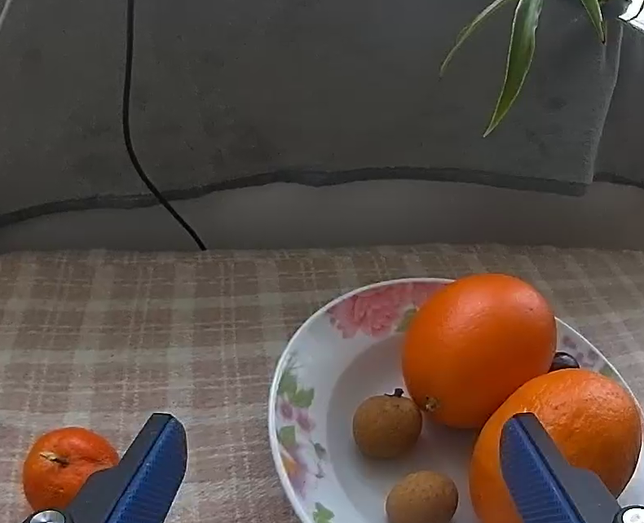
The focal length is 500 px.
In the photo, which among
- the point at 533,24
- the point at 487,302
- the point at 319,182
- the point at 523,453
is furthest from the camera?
the point at 319,182

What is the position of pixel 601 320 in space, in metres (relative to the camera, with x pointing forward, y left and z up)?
(0.311, -0.195, -0.040)

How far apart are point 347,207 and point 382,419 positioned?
19.3 cm

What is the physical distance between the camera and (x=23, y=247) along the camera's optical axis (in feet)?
1.015

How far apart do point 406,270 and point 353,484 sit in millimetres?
168

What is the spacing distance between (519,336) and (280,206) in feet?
0.653

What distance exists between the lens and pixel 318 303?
0.287 meters

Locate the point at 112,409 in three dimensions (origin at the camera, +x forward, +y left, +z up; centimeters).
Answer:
(20.8, 9.6, -6.6)

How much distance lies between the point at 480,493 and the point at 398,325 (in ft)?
0.344

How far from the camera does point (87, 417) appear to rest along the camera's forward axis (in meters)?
0.202

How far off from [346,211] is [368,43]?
0.120 meters

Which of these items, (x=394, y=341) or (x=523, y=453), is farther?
(x=394, y=341)

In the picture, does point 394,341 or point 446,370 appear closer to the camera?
point 446,370

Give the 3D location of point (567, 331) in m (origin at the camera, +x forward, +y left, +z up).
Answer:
(0.245, -0.132, -0.036)

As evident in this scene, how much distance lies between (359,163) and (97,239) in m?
0.187

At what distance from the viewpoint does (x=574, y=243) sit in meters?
0.417

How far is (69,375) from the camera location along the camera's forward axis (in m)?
0.218

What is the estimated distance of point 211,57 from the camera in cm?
27.4

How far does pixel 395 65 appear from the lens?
30.4 centimetres

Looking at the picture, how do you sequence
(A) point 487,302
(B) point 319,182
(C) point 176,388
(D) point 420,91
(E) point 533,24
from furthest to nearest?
(B) point 319,182 → (D) point 420,91 → (C) point 176,388 → (A) point 487,302 → (E) point 533,24

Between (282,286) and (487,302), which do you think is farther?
(282,286)

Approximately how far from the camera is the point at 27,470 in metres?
0.147

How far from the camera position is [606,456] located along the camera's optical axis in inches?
5.34
